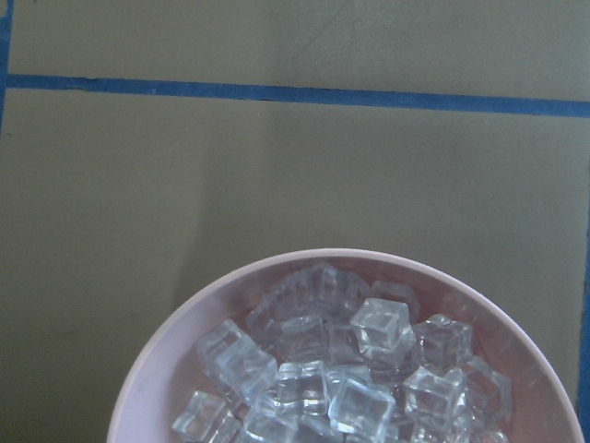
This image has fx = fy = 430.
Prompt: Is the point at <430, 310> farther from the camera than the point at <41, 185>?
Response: No

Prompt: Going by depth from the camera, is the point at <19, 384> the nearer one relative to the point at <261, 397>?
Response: No

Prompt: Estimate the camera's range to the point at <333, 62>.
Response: 28.1 centimeters

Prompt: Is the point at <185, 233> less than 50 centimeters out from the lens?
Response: Yes

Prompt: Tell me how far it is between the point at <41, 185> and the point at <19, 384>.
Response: 13.9 centimeters

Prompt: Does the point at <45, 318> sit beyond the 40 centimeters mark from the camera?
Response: No

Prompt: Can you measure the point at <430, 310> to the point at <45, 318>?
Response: 25.5 centimeters

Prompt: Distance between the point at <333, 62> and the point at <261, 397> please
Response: 20.9 centimeters

